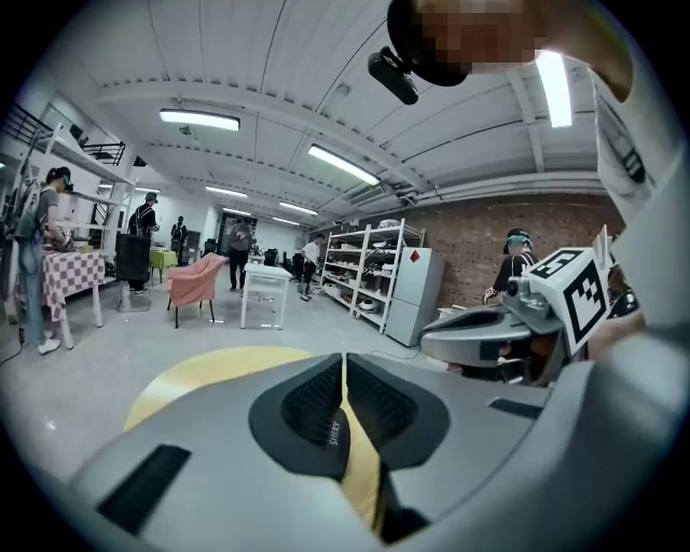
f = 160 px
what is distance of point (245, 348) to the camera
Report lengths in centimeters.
47.8 centimeters from the camera.
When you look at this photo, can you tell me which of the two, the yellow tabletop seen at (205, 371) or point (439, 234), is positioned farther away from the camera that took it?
I'd go with point (439, 234).
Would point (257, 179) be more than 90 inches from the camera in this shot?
Yes
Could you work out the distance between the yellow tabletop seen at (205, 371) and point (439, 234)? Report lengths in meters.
Best guess: 3.317 meters.
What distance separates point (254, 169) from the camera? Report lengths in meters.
The depth is 3.018 meters.
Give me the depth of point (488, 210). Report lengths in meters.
1.923 meters or so.
